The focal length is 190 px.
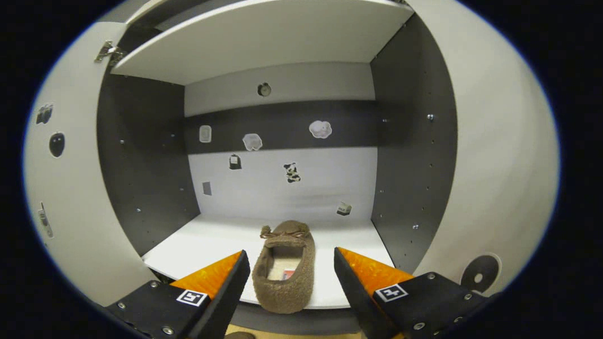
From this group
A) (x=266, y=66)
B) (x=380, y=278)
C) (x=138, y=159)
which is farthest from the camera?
(x=266, y=66)

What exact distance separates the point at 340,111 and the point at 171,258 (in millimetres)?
521

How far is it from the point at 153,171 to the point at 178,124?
16.0 cm

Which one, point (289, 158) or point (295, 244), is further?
point (289, 158)

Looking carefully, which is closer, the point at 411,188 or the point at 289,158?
the point at 411,188

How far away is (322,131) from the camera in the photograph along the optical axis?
0.39 metres

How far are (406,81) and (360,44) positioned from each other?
0.13 metres

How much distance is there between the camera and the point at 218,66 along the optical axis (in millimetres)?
300

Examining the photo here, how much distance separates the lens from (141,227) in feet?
0.78

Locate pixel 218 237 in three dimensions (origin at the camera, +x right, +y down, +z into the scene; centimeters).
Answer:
(-19.8, 18.7, 37.1)

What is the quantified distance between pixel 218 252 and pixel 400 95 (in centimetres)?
47.5

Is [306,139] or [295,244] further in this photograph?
[306,139]

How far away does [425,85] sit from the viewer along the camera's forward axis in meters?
0.15

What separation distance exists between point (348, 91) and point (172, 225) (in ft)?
1.83

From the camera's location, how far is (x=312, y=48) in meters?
0.27

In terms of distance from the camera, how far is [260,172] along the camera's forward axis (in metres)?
0.43

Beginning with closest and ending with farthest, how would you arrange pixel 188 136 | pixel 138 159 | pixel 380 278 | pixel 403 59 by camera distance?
pixel 380 278 < pixel 403 59 < pixel 138 159 < pixel 188 136

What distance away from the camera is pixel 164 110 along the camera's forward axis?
1.034 feet

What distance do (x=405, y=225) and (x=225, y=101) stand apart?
47.3 centimetres

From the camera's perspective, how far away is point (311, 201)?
445mm

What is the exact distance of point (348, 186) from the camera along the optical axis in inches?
16.82

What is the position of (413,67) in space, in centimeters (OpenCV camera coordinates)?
(15.2, -15.0, 16.4)

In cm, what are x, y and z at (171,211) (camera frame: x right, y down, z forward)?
(-31.6, 11.9, 34.6)
